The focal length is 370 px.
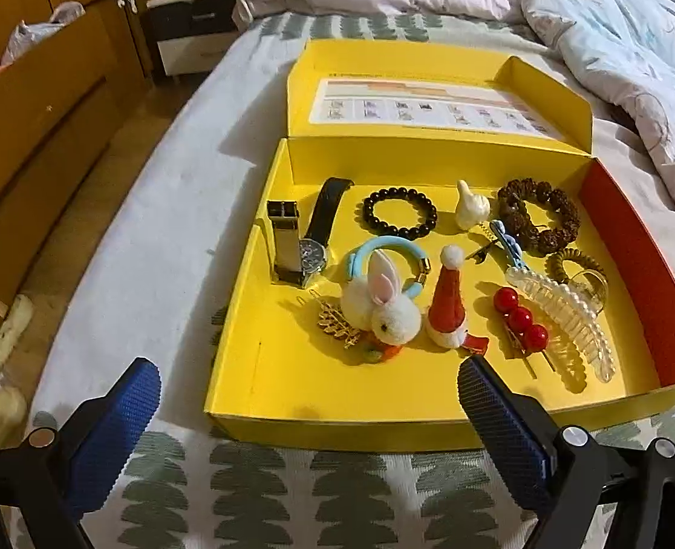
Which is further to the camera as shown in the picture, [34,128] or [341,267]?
[34,128]

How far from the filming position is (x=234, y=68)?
1.832 feet

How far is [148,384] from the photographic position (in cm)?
9.8

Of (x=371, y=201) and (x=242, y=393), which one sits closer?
(x=242, y=393)

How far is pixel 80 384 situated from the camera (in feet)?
0.780

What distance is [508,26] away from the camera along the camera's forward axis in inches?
27.97

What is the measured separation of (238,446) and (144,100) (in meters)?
1.637

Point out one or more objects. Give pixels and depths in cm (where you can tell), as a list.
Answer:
- white rabbit pompom (381, 311): 21.8 cm
- red berry pin (521, 318): 23.8 cm
- black bead bracelet (400, 212)
- brown bead bracelet (539, 214)
- open yellow box (239, 332): 21.4 cm
- wristwatch (321, 229): 30.7 cm

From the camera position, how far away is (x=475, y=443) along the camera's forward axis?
197 mm

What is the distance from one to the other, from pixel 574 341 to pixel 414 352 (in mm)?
121

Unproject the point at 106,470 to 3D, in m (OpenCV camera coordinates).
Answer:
(-0.054, 0.049, 0.069)

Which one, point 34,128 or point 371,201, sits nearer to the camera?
point 371,201

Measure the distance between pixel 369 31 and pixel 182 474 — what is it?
2.551ft

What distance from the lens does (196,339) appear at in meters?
0.253

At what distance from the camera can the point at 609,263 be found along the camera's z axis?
0.288 meters

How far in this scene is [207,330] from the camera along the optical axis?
10.15 inches

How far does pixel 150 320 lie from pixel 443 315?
8.42 inches

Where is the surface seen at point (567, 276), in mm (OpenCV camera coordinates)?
(190, 4, 267)
